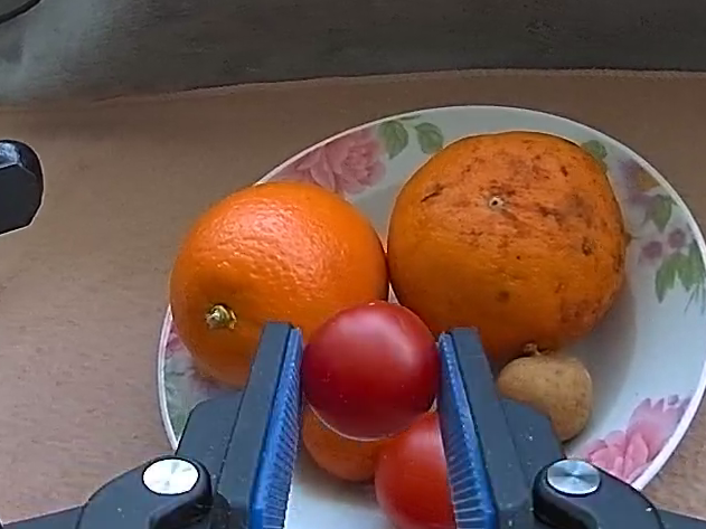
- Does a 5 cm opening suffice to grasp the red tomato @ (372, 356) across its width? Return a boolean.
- True
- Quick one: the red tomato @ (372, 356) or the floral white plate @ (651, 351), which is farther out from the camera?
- The floral white plate
